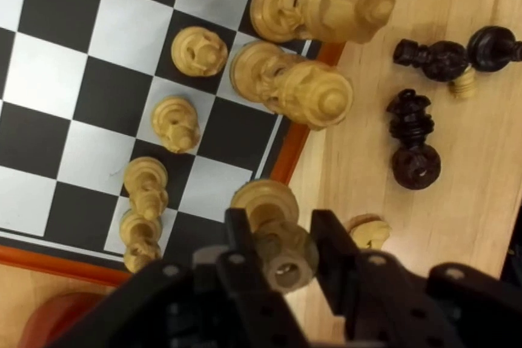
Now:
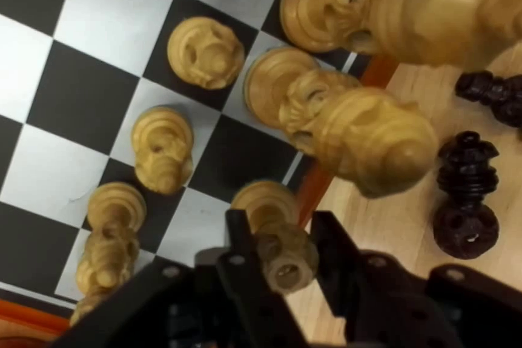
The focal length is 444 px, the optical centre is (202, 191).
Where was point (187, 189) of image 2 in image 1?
[196, 157]
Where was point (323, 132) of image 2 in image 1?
[283, 93]
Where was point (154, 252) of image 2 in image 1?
[177, 209]
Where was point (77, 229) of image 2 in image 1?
[117, 197]
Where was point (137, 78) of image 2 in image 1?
[151, 76]
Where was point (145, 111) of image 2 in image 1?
[159, 100]
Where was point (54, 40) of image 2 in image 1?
[88, 56]
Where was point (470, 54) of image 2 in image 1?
[358, 34]
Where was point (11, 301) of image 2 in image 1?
[72, 259]
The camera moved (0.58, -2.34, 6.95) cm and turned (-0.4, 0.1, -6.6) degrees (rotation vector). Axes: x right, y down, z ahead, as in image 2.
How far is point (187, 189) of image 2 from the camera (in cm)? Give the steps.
In image 1: (196, 157)
Lens distortion: small
Without the rotation = (196, 157) rotated by (0.4, -0.1, 6.6) degrees = (199, 153)
Disparity in y = 153 - 189 = -36 px
Pixels from centre = 153 - 191 = -38 px
Depth = (focal length * move down - pixels from centre * move ahead) / disparity = (444 * (-2.34) - (-38) * 6.95) / (-36) = (-1038.96 - (-264.1)) / (-36) = -774.86 / (-36) = 21.5 cm
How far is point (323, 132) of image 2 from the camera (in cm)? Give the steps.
In image 1: (283, 93)
Lens distortion: small
Without the rotation = (283, 93) rotated by (0.4, -0.1, 6.6) degrees = (293, 100)
Disparity in y = 100 - 132 = -32 px
Pixels from centre = 100 - 191 = -91 px
Depth = (focal length * move down - pixels from centre * move ahead) / disparity = (444 * (-2.34) - (-91) * 6.95) / (-32) = (-1038.96 - (-632.45)) / (-32) = -406.51 / (-32) = 12.7 cm
